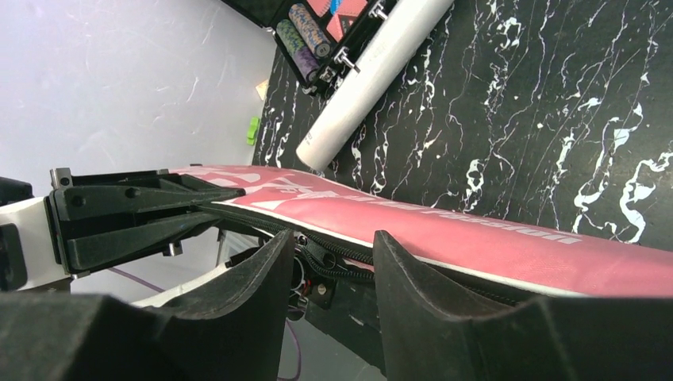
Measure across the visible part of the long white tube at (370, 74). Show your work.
Physical size ≈ 6.0 cm
Edge pixels: (356, 64), (386, 87)
Apparent size = √((386 - 356)² + (87 - 64)²) = 38 px
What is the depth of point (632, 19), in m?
0.364
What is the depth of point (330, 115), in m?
0.579
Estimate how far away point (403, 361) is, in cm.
8.5
